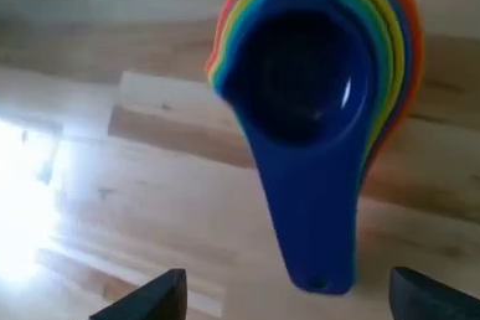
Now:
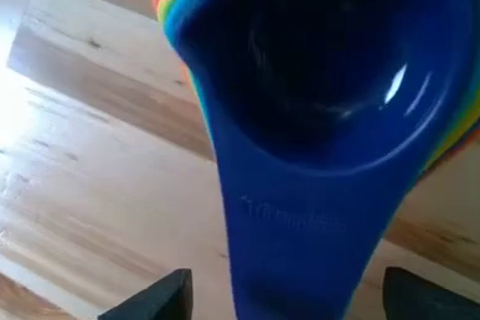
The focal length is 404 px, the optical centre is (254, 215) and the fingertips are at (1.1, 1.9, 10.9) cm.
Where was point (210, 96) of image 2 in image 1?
[244, 118]
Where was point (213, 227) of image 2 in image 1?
[261, 214]
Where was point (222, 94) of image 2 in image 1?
[252, 116]
